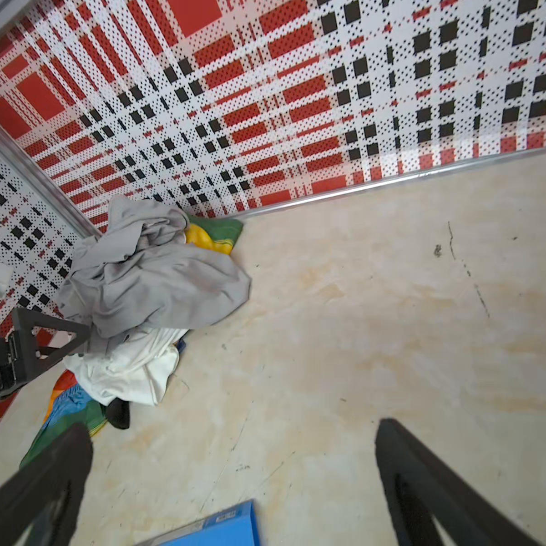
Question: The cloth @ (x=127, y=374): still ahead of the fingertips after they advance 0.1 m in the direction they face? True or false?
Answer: true

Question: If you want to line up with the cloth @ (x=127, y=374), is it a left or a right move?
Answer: Hmm, left.

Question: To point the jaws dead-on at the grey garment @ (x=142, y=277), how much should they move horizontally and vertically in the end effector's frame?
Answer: Move 13.0 cm to the left and 12.3 cm down.

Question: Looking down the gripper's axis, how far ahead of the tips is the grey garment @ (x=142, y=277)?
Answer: 32.4 cm forward.

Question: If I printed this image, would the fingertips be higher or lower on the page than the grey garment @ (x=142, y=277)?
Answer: In the image, the fingertips appear lower than the grey garment @ (x=142, y=277).

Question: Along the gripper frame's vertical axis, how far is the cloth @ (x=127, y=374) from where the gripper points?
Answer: For the arm to point straight at the cloth @ (x=127, y=374), its up/down shift in the end effector's frame is 23.1 cm down.

